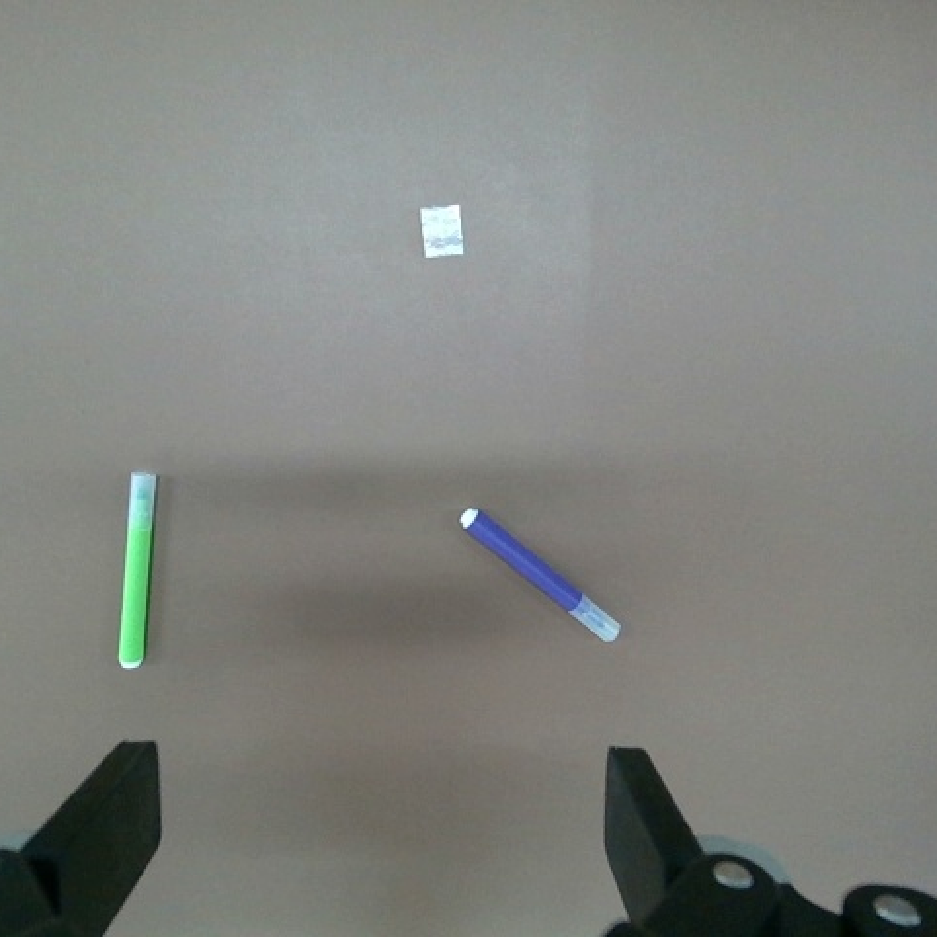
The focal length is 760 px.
vertical error from the gripper axis to the small pale scrap at [440, 229], wrist view: 18.7 cm up
the small pale scrap at [440, 229] side relative to gripper (left/right): right
camera depth of the small pale scrap at [440, 229]: 46.2 cm
